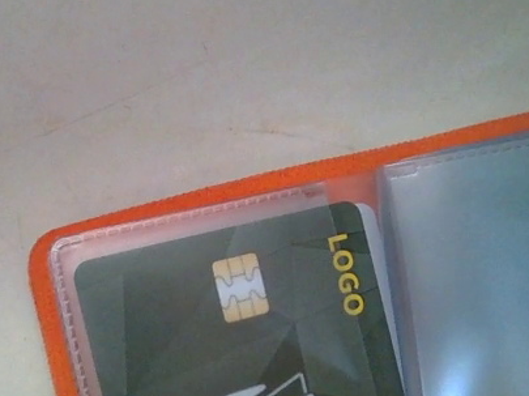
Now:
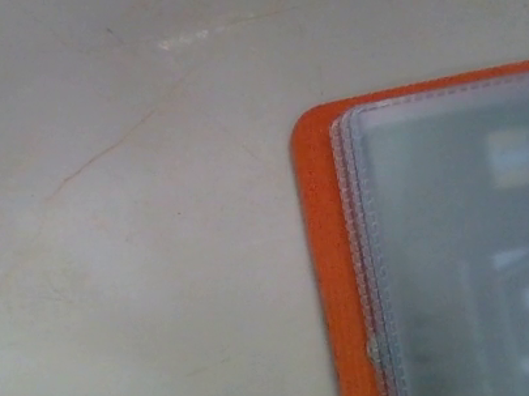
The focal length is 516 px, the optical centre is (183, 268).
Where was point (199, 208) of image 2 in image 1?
out of view
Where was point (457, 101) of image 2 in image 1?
[171, 233]
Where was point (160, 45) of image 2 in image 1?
out of view
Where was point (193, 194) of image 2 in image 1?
out of view
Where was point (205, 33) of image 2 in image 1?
out of view
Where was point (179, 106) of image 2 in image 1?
out of view
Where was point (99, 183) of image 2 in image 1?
out of view
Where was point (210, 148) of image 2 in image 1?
out of view
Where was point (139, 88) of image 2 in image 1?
out of view
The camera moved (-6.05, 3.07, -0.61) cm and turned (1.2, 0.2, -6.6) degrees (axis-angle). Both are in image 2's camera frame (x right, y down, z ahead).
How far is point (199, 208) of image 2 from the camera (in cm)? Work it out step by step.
In image 1: out of view, so can't triangulate
Depth: about 10.7 cm
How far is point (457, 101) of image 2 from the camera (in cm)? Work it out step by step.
In image 1: (171, 233)
Lens distortion: small
Corrected for the turn = (171, 233) rotated by (-1.2, -0.2, 6.6) degrees = (173, 243)
Parallax in x = 173 - 457 = -284 px
Pixels from centre = 173 - 183 = -10 px
Depth = (focal length * move right - pixels from centre * move ahead) / parallax = (516 * (-6.05) - (-10) * (-0.61)) / (-284) = (-3121.8 - 6.1) / (-284) = -3127.9 / (-284) = 11.0 cm
